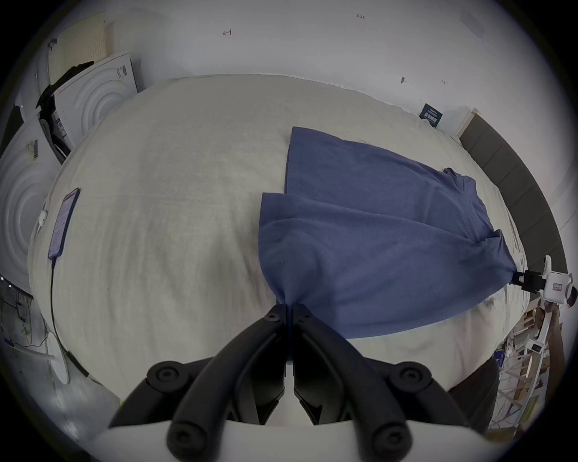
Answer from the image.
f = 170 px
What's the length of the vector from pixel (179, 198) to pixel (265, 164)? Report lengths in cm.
roughly 10.0 centimeters

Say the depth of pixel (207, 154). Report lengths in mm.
Looks like 162 millimeters.

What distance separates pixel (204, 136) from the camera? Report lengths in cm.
Roughly 16.6 centimeters from the viewpoint.

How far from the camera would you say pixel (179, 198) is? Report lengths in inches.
Approximately 5.6 inches.

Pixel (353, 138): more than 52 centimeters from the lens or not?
No

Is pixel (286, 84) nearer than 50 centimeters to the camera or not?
Yes

